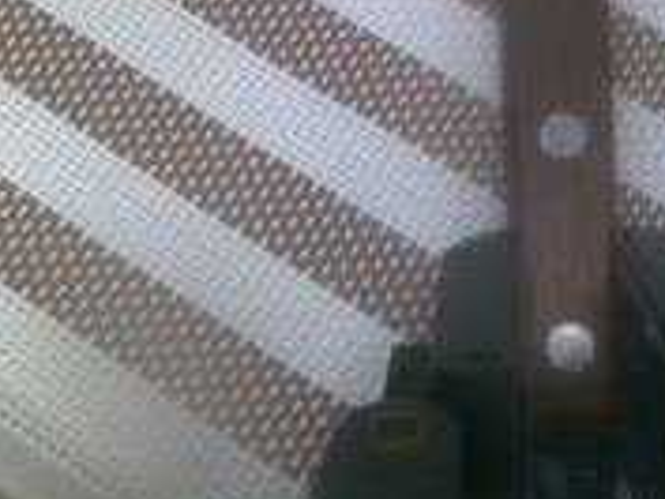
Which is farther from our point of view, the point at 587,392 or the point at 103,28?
the point at 103,28

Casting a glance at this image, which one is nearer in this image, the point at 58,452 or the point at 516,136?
the point at 516,136

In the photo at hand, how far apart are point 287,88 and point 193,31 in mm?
16

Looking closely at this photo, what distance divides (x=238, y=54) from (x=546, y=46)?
48 millimetres

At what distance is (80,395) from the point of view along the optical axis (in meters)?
0.112

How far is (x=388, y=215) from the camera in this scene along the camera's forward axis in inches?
4.31

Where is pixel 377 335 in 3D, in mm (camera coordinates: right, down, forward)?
(6, 11, 106)

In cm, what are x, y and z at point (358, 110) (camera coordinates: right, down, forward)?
(0.4, -1.9, 11.3)

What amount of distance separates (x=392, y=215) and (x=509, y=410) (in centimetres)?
4.5

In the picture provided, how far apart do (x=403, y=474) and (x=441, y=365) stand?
12 millimetres

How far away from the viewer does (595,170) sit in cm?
8.3

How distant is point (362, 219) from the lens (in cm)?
11.0

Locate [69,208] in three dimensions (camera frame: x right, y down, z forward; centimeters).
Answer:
(-3.4, -0.5, 11.7)

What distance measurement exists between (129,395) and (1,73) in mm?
49

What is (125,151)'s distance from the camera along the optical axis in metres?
0.118

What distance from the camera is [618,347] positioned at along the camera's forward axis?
8.0cm

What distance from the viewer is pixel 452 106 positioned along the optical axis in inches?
4.36

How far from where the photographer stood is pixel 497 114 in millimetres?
109

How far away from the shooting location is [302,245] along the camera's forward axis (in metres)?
0.111
